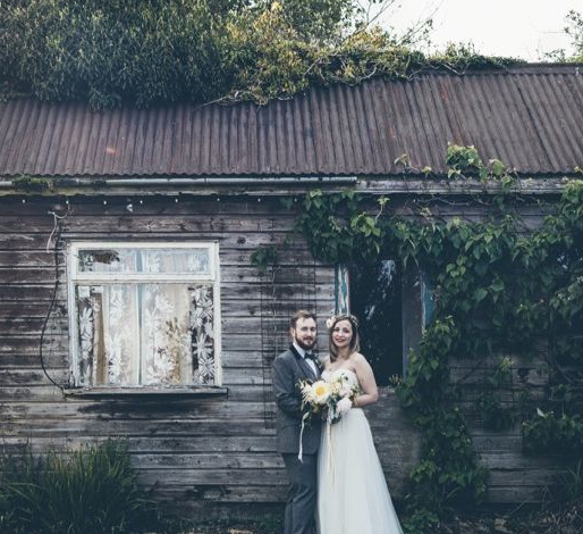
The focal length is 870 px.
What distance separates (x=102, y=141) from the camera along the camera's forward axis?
9083 mm

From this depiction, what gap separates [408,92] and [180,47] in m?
2.69

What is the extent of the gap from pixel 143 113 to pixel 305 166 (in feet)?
6.82

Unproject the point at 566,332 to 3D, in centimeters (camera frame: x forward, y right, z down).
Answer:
(917, 288, 68)

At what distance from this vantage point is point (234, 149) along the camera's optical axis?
9033mm

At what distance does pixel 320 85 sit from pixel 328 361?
3676 millimetres

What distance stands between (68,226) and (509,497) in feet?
17.4

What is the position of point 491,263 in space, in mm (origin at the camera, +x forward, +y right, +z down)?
(8834, 2028, -42)

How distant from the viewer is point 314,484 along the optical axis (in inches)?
300

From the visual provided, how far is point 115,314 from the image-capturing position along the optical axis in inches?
352

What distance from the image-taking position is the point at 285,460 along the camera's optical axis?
7.57m

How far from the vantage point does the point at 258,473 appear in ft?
29.1

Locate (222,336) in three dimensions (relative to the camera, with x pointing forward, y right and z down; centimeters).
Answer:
(893, -70, 71)

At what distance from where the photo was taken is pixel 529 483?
9038mm

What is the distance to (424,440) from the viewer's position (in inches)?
350

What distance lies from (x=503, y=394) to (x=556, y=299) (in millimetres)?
1180

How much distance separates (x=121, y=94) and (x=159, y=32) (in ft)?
2.77

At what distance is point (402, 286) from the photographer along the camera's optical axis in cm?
925
